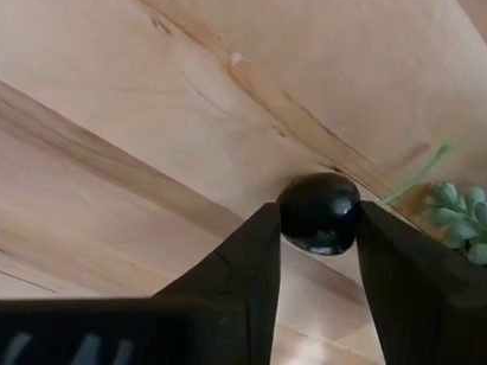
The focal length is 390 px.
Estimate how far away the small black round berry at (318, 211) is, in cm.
11.6
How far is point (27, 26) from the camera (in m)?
0.086
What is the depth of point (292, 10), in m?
0.091
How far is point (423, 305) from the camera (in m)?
0.065
